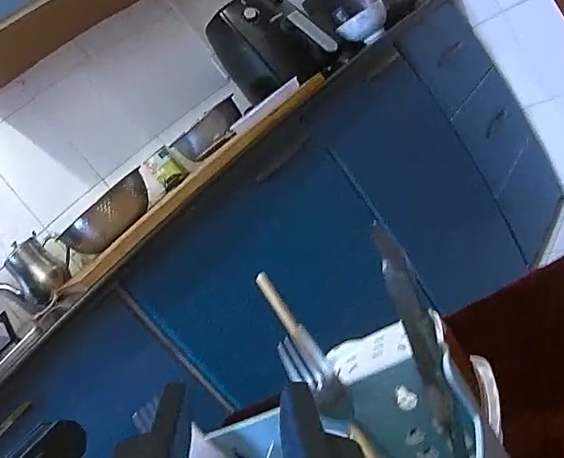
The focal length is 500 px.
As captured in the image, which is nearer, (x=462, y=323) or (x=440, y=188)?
(x=462, y=323)

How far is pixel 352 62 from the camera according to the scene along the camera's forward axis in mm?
1004

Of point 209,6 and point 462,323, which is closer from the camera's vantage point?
point 462,323

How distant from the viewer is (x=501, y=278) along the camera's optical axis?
121.4cm

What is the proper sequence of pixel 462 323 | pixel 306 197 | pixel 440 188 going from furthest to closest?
pixel 440 188 → pixel 306 197 → pixel 462 323

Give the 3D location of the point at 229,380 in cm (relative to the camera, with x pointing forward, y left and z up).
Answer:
(77.7, 8.3, -24.8)

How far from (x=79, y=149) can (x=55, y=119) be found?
10.8 cm

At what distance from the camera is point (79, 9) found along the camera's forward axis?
108.8cm

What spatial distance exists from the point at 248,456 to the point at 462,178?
3.414 feet

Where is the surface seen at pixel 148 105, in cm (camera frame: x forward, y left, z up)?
(132.8, 37.1, 35.4)

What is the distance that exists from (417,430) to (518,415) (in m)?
0.124

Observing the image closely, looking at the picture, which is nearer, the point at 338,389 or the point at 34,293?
the point at 338,389

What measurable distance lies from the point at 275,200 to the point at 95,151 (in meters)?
0.616

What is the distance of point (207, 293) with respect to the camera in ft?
2.561

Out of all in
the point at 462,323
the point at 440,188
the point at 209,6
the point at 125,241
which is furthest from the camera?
the point at 209,6

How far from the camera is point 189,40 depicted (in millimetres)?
1430

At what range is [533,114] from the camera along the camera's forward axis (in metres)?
1.413

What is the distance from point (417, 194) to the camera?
1.078m

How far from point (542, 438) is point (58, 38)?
1338 mm

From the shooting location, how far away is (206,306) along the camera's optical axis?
2.551ft

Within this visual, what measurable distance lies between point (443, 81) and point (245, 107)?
0.539m

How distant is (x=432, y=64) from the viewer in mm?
1197

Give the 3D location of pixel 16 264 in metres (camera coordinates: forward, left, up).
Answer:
(0.993, 0.595, -0.071)
